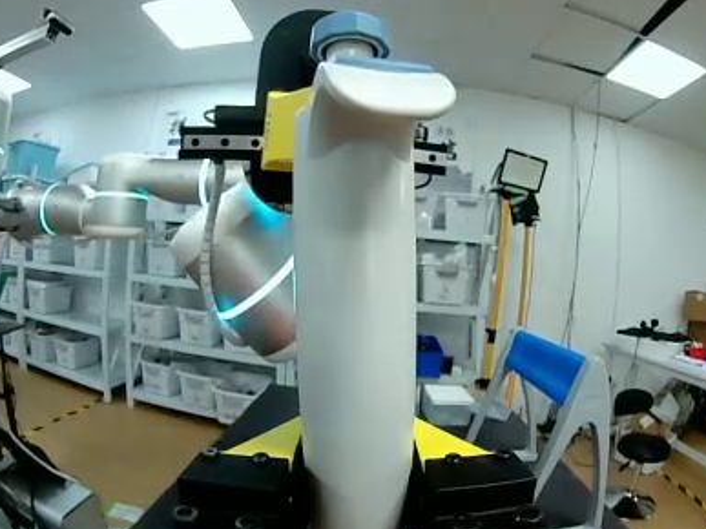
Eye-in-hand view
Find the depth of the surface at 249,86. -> 2.9 m
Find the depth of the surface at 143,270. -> 2.5 m
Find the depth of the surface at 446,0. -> 1.7 m
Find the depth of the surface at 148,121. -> 2.9 m
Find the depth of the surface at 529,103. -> 2.7 m
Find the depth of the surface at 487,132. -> 2.7 m
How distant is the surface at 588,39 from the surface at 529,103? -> 1.0 m
